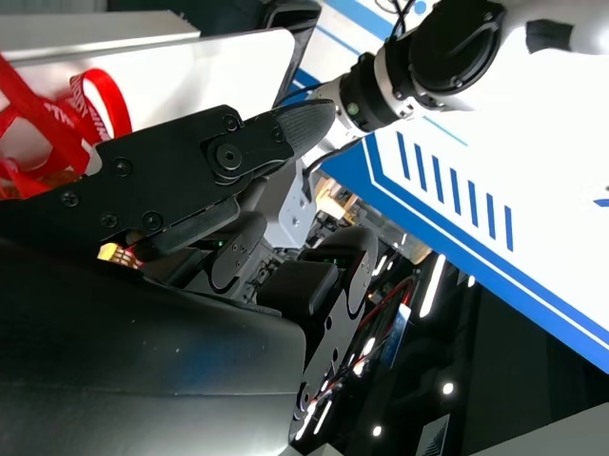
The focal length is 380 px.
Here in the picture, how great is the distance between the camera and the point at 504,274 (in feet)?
3.932

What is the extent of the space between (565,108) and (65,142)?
3.435 ft

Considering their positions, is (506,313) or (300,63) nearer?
(300,63)

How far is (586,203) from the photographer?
0.972 meters

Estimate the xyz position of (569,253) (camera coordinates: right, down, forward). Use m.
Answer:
(0.747, 0.065, 1.058)

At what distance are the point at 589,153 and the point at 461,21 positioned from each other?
870mm

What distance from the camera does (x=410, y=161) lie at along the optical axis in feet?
3.859

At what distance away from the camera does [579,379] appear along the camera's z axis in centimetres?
248.7

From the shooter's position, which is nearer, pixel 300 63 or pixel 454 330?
pixel 300 63

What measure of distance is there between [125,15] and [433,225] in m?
1.096

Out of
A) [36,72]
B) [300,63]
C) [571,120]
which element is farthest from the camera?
[300,63]

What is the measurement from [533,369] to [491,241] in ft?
7.327

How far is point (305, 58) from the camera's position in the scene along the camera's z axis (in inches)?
46.26

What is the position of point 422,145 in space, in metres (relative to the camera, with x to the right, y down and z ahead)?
(0.346, -0.256, 1.130)

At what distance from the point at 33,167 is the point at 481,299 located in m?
4.171

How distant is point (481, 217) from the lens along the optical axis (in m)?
1.144

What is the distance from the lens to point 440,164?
1.130 meters

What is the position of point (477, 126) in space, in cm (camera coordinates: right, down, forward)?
(46.4, -28.4, 101.9)

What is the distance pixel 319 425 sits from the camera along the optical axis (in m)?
4.237

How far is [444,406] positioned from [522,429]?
0.855m

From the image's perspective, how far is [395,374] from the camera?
4.137 metres

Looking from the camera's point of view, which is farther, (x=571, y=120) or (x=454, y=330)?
(x=454, y=330)

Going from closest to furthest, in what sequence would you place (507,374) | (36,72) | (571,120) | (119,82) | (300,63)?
1. (36,72)
2. (119,82)
3. (571,120)
4. (300,63)
5. (507,374)
